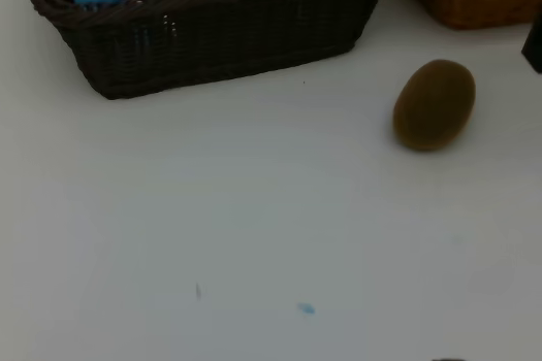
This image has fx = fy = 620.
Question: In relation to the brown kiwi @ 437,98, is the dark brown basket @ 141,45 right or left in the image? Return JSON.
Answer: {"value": "left"}

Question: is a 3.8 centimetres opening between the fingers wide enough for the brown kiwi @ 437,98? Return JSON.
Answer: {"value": false}

